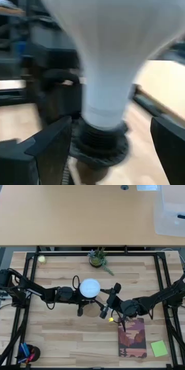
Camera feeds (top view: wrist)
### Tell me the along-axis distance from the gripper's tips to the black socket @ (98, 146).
0.8cm

